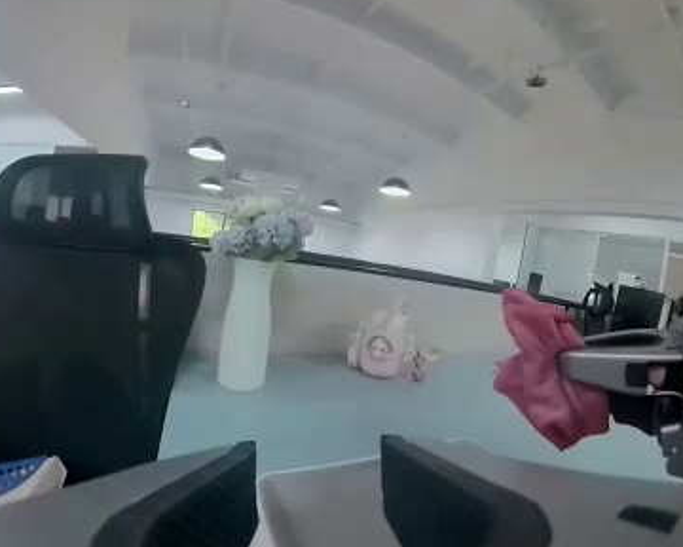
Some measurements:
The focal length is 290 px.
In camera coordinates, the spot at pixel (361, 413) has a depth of 47.6 centimeters.
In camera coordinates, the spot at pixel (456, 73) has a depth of 319.0 centimeters.
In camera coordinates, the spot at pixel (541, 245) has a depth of 448.9 centimeters.
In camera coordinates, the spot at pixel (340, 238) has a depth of 594.5 centimeters.
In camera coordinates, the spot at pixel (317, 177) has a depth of 574.8 centimeters.
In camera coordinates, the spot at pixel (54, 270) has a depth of 36.3 centimeters.
